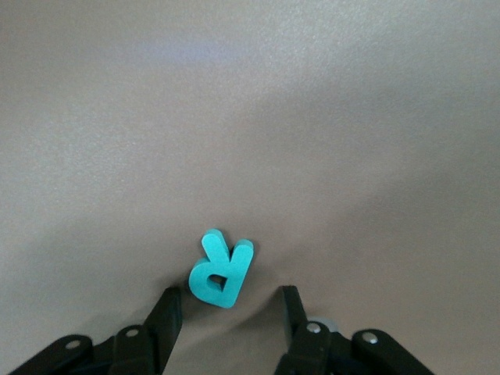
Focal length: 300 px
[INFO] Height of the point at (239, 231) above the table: 0.0cm.
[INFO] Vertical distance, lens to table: 14.6cm.
